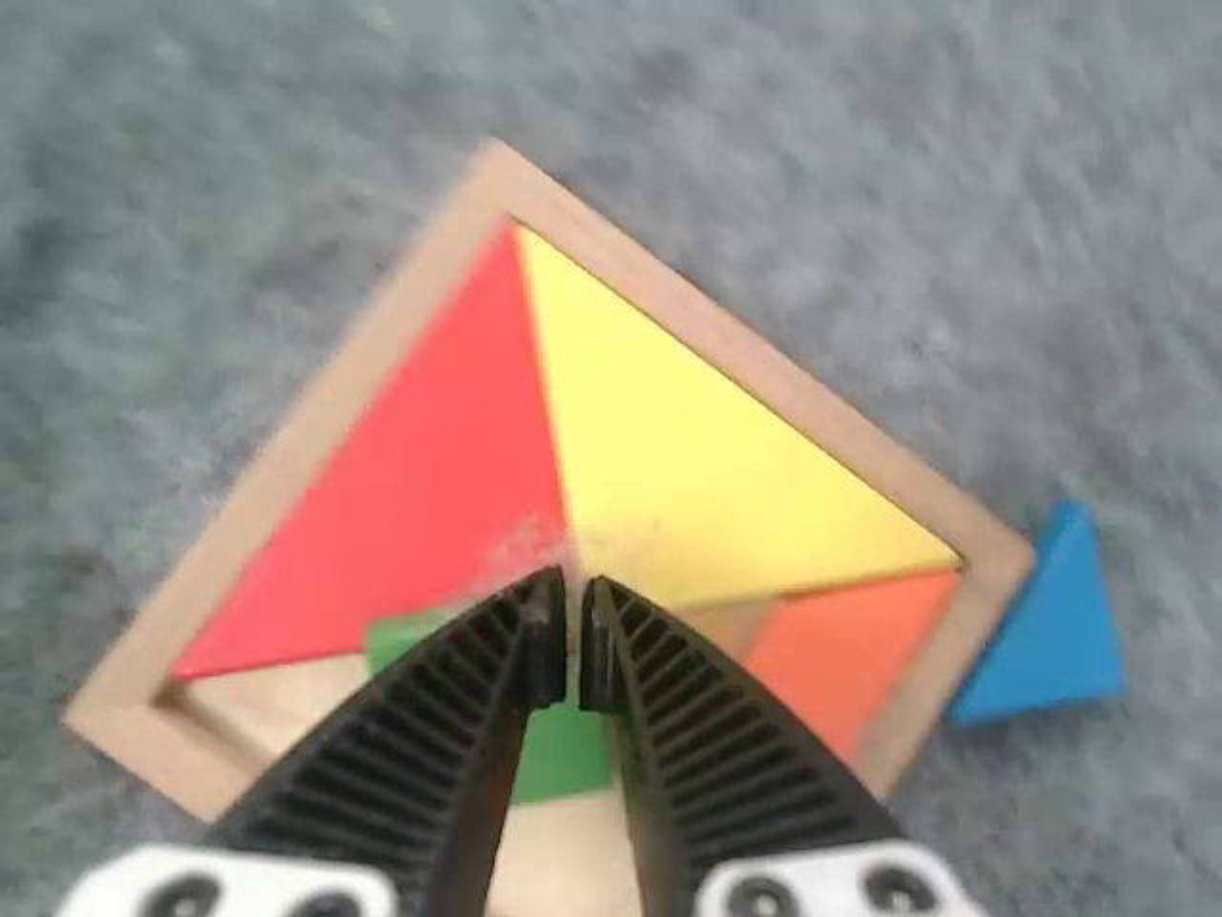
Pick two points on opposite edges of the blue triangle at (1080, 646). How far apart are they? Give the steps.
True size ≈ 2.5 cm
Opposite edges: (1011, 609), (1122, 669)
Apparent size = sqrt((1122 - 1011)^2 + (669 - 609)^2) = 126 px
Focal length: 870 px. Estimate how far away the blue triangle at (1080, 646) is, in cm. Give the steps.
Distance = focal length * true size / apparent size = 870 * 2.5 / 126 = 17.3 cm
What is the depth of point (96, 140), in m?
0.162
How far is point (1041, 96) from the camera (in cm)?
18.0
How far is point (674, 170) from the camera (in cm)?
17.1
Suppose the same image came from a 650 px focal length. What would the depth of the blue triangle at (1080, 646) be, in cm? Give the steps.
Distance = focal length * true size / apparent size = 650 * 2.5 / 126 = 12.9 cm
